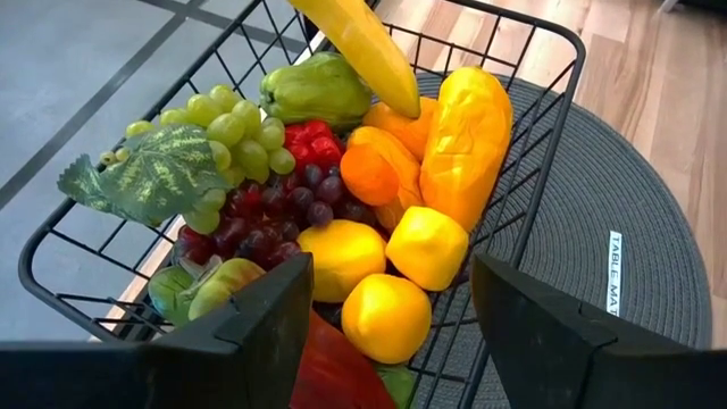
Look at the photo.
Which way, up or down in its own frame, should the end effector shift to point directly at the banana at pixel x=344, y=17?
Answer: Up.
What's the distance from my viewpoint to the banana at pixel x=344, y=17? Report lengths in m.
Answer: 0.264 m.
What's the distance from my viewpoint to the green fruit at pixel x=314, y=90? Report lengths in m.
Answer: 0.283 m.
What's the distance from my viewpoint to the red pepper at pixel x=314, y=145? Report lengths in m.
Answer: 0.272 m.
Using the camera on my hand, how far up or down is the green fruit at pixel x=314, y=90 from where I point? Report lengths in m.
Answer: 0.044 m up.
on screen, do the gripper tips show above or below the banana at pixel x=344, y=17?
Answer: Below.
